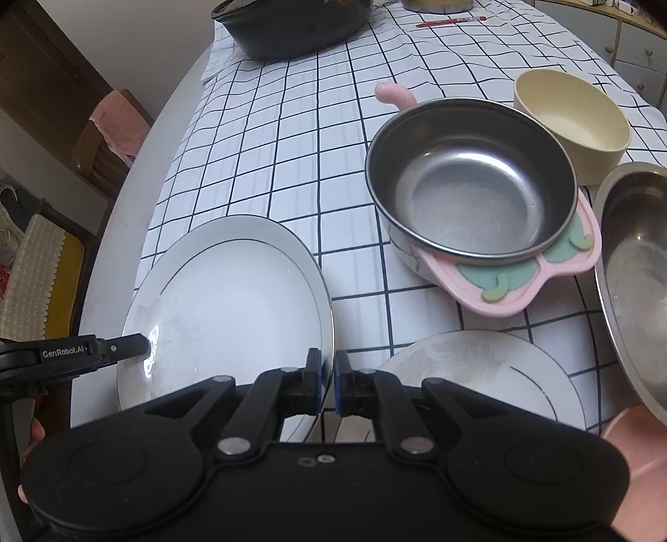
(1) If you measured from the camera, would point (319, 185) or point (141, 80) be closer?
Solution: Point (319, 185).
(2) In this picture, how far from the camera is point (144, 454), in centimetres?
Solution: Approx. 4.6 cm.
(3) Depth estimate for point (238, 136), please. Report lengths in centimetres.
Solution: Approx. 33.3 cm.
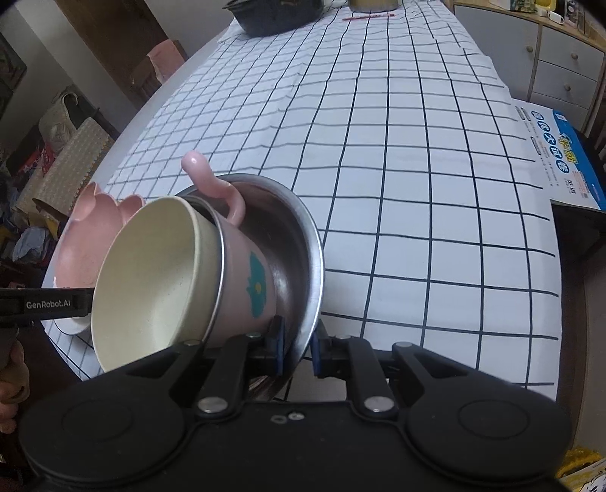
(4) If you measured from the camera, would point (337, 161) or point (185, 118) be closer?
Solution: Point (337, 161).
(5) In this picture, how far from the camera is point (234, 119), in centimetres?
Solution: Approx. 39.3 cm.
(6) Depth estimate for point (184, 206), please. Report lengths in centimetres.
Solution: Approx. 13.2 cm.
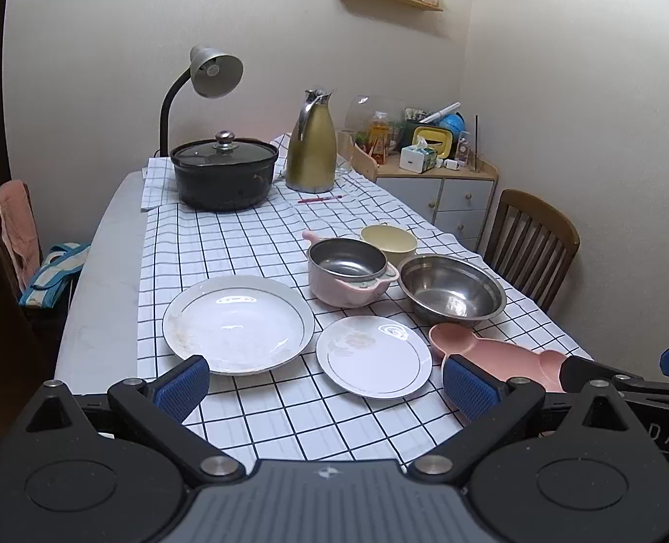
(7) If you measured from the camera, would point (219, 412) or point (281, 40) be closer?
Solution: Point (219, 412).
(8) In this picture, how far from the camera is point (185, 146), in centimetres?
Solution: Approx. 85.0 cm.
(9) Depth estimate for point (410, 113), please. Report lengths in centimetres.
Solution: Approx. 140.0 cm.
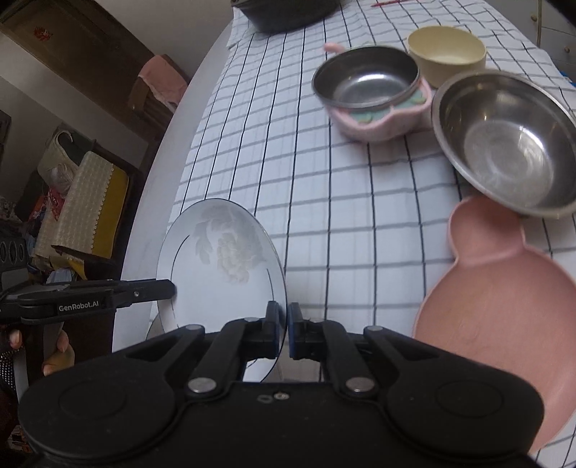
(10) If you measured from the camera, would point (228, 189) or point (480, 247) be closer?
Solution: Point (480, 247).
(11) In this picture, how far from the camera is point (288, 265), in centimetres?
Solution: Approx. 28.0 cm.
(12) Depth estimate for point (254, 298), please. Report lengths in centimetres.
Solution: Approx. 16.8 cm.
